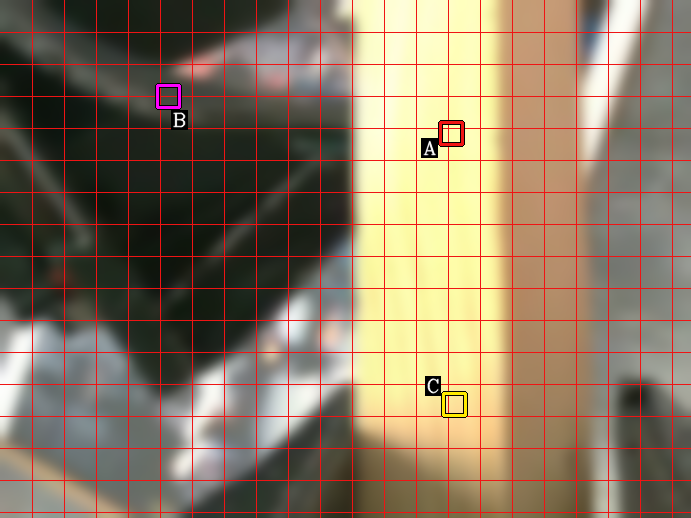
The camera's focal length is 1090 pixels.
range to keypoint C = 11.8 centimetres.
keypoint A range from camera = 12.3 centimetres.
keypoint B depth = 20.7 centimetres.
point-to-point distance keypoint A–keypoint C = 3.1 centimetres.
